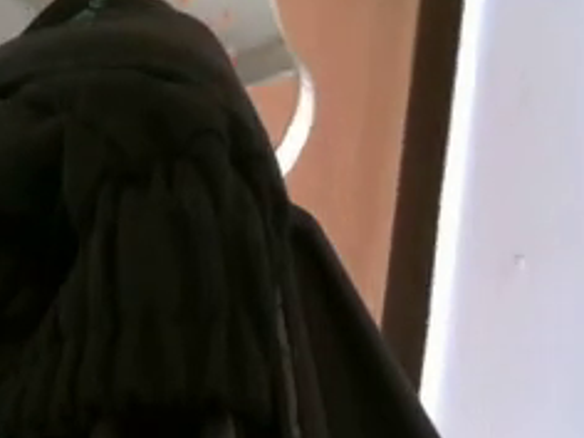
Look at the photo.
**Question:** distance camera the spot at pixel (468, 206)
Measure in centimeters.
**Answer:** The estimated depth of the spot at pixel (468, 206) from the camera is 91.1 centimeters.

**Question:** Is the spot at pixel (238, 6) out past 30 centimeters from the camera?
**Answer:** yep

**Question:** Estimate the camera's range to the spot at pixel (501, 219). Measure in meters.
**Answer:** The camera sees the spot at pixel (501, 219) at a depth of 0.866 meters.

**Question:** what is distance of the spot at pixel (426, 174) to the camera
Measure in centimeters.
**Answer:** Measured from the camera, the spot at pixel (426, 174) is 97.0 centimeters away.

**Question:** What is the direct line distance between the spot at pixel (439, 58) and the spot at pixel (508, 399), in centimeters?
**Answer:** The distance separating the spot at pixel (439, 58) and the spot at pixel (508, 399) is roughly 40.5 centimeters.

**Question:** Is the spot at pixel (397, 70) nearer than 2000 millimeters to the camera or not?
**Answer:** yep

